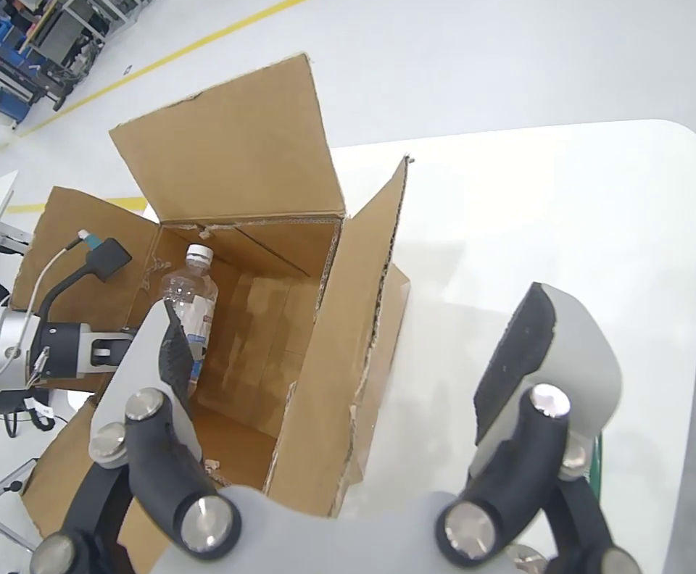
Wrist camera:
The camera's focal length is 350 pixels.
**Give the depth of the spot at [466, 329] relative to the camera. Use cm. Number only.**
37.1

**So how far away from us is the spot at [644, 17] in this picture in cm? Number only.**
101.1

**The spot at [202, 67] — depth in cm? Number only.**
243.1

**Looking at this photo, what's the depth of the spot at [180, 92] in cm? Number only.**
247.2

